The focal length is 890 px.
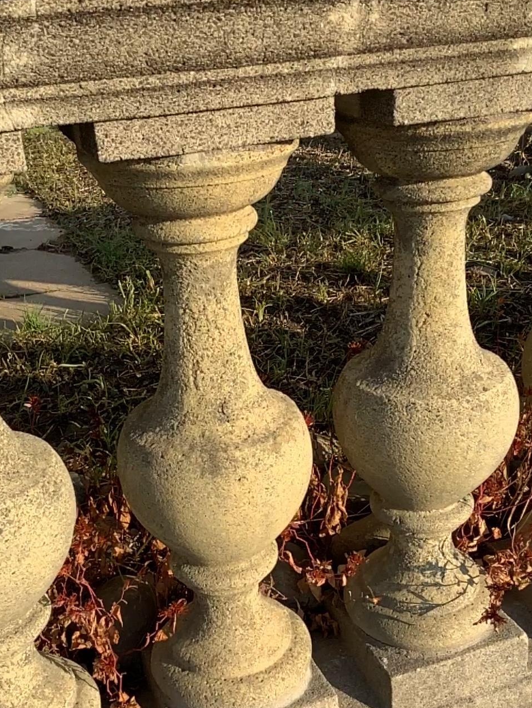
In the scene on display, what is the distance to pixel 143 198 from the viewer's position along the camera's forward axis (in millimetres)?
769

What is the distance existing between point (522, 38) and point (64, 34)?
1.26 feet

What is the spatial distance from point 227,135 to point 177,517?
1.19 feet

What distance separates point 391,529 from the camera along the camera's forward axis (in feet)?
3.53

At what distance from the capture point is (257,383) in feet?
3.08

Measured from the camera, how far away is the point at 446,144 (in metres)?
0.83

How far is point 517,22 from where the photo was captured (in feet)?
2.45

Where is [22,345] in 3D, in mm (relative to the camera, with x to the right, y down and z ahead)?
(-525, -18, 1911)

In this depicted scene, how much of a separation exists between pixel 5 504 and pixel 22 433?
0.34 meters

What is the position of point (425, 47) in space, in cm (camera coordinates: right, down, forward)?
(13, -25, 74)

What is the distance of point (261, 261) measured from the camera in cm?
229

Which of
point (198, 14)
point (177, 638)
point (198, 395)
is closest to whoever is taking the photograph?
point (198, 14)

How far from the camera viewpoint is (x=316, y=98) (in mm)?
736

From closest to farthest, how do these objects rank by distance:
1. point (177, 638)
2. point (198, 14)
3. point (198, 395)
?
point (198, 14), point (198, 395), point (177, 638)

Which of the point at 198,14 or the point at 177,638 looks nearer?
the point at 198,14

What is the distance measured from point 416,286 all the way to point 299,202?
2072 millimetres

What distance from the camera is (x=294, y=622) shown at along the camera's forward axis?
103cm

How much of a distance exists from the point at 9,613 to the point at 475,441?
0.50m

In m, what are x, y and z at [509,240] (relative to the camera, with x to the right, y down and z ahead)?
(0.64, -0.30, 2.38)

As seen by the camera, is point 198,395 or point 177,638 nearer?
point 198,395

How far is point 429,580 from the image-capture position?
105cm

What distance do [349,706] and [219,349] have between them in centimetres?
47
